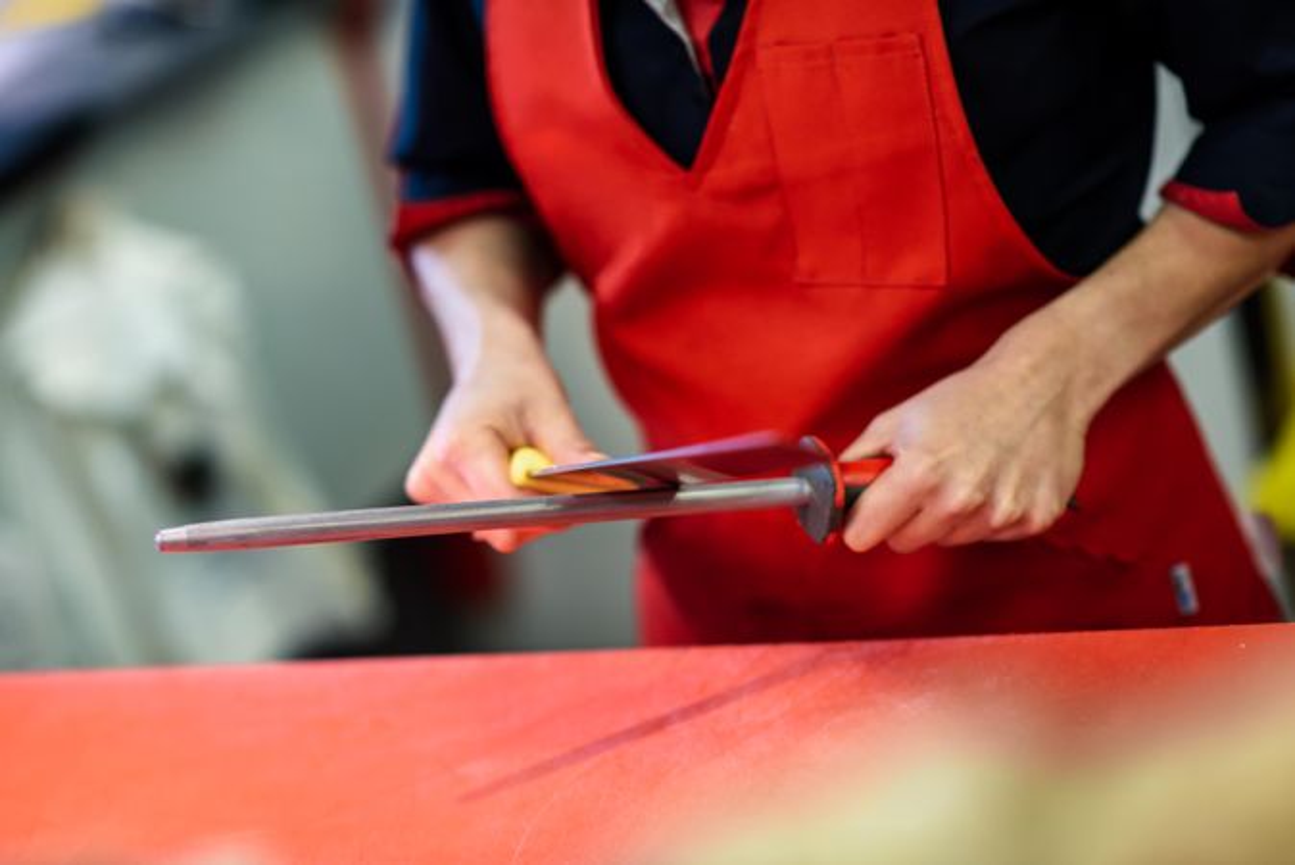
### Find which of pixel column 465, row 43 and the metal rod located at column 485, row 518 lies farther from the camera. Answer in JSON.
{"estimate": "pixel column 465, row 43"}

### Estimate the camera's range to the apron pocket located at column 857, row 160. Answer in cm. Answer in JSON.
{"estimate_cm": 115.1}

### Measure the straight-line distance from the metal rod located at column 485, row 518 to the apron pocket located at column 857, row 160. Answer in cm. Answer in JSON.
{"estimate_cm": 26.2}

